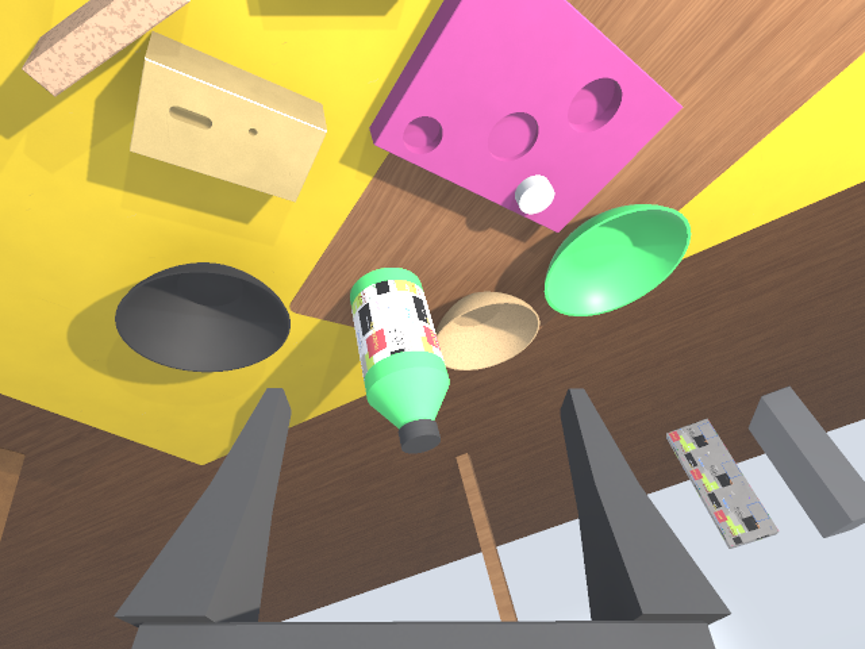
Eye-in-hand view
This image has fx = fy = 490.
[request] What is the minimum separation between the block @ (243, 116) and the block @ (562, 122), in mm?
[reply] 33 mm
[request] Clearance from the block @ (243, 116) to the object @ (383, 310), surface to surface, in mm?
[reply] 115 mm
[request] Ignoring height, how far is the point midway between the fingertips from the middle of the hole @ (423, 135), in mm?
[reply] 76 mm
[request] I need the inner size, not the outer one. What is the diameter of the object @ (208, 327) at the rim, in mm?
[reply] 116 mm
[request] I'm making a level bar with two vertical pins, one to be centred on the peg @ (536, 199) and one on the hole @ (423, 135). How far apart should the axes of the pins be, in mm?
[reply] 101 mm
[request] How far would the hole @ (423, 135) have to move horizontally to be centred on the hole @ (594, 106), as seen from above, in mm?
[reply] 117 mm
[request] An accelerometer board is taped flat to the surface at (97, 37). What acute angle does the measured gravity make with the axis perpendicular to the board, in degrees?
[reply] 0 degrees
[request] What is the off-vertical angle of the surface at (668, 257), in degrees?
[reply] 32 degrees
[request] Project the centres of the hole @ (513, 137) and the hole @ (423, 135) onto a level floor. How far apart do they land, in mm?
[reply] 63 mm
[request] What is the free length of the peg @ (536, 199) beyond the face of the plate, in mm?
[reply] 10 mm
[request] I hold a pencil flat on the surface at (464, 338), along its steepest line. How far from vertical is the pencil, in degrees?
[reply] 44 degrees
